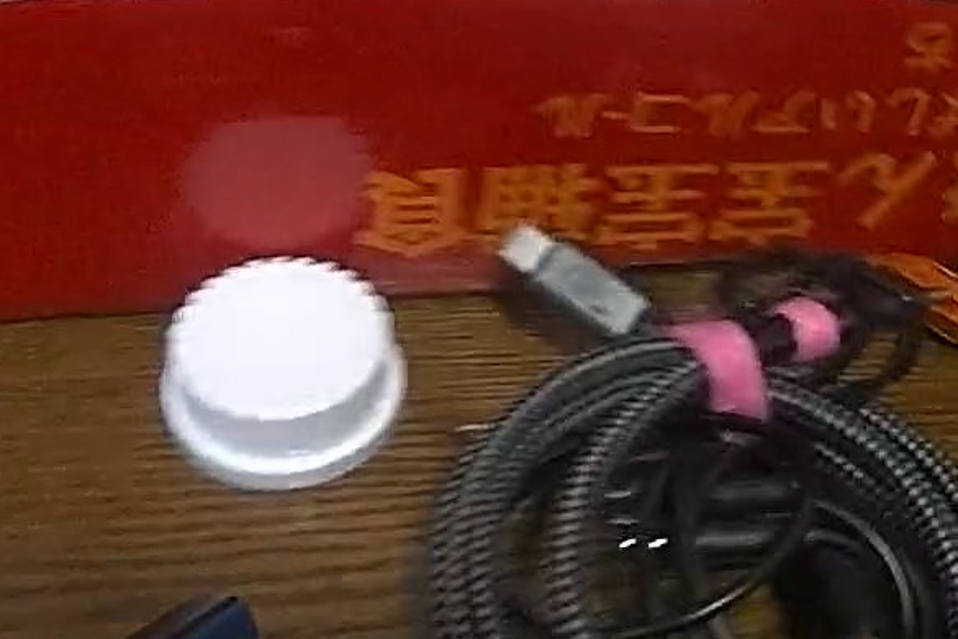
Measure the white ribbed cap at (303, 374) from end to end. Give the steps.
True size ≈ 4.0 cm
Opposite edges: (164, 374), (403, 374)
Apparent size = 403 - 164 = 239 px
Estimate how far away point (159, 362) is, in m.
0.21
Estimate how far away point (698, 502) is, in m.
0.18
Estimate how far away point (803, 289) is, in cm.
22.4
